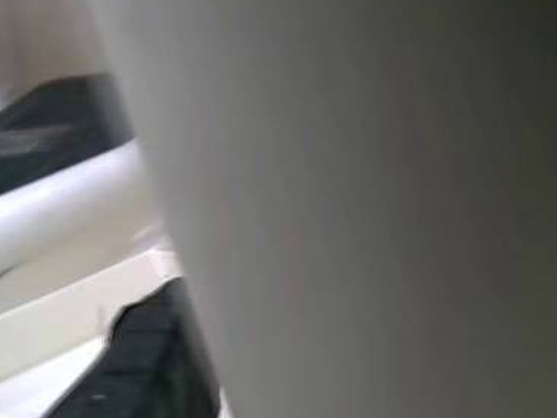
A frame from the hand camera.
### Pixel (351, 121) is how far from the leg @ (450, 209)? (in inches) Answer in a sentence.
Taking depth into account, the leg @ (450, 209) and pixel (351, 121) are 0.4in apart.

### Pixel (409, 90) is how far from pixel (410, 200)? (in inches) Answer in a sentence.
Taking depth into account, pixel (410, 200) and pixel (409, 90) are 0.3in apart.

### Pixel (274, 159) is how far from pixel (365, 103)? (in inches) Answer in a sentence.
Taking depth into account, pixel (365, 103) and pixel (274, 159) are 0.4in apart.

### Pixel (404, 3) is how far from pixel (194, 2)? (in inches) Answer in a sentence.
Taking depth into account, pixel (194, 2) and pixel (404, 3) are 0.6in apart.

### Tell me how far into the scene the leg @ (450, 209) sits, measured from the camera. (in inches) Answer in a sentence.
In this image, the depth of the leg @ (450, 209) is roughly 1.8in.

